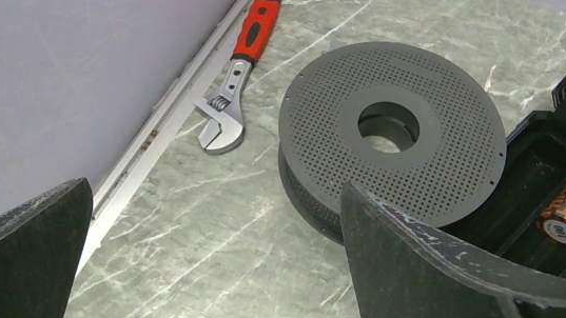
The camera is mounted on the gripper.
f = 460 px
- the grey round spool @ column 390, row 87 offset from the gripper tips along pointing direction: 23.0 centimeters
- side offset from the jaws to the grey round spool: Right 15.4 centimeters
